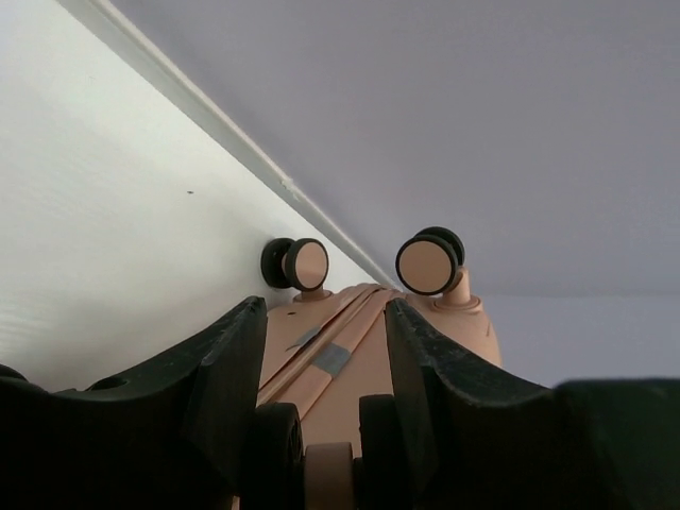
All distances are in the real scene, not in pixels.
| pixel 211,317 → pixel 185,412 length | 11.3 in |
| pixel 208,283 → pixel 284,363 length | 4.4 in |
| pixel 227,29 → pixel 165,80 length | 2.5 in |
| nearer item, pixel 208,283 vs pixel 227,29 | pixel 227,29 |
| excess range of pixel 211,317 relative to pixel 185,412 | 10.8 in |
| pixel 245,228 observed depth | 15.6 in |
